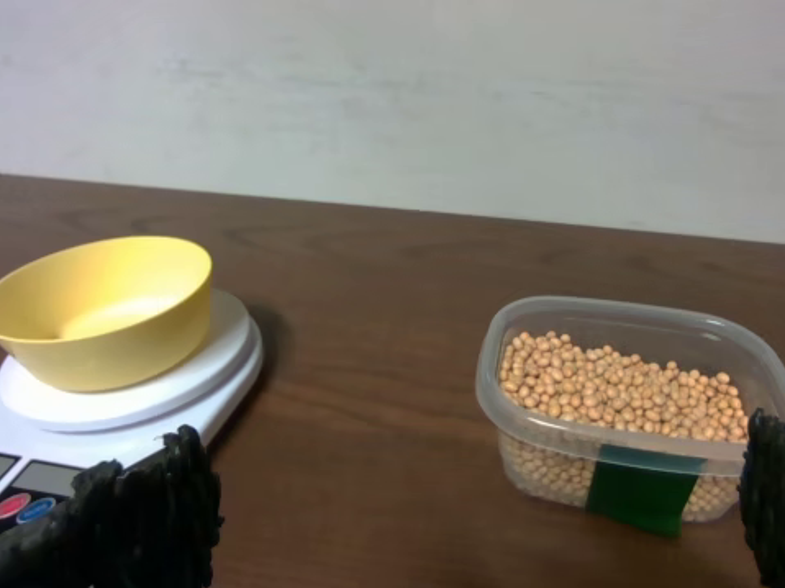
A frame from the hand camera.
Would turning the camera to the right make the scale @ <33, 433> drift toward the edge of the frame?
yes
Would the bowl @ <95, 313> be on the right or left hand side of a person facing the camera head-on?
right
